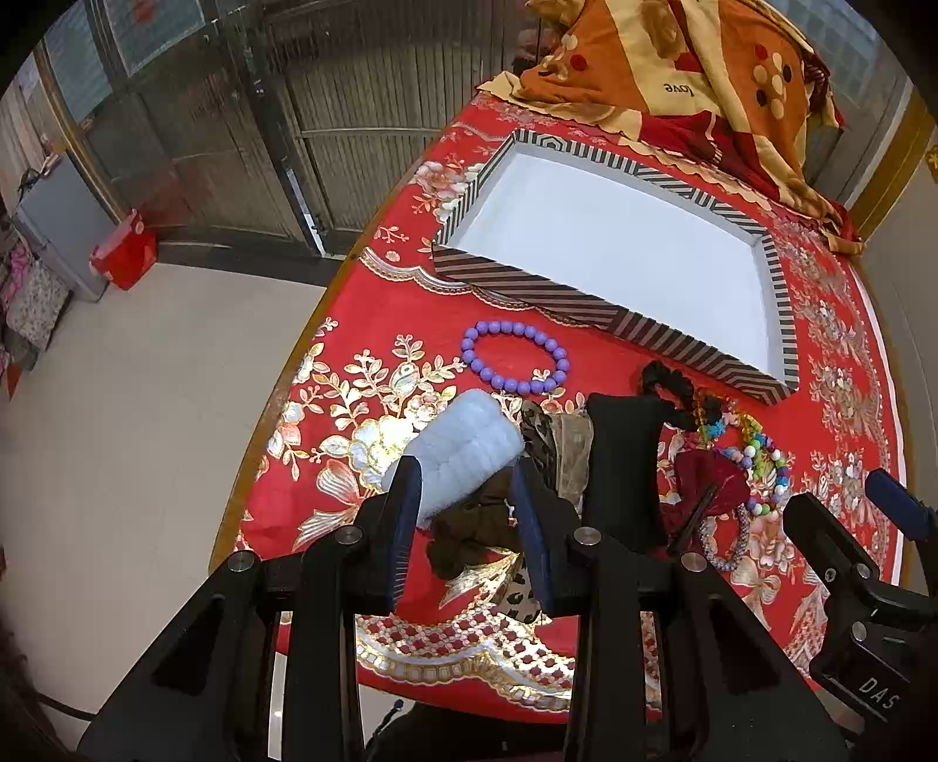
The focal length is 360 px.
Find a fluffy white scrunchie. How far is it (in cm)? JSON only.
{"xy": [470, 440], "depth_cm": 19.8}
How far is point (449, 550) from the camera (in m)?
0.172
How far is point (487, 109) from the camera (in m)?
0.423
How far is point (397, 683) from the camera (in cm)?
16.5
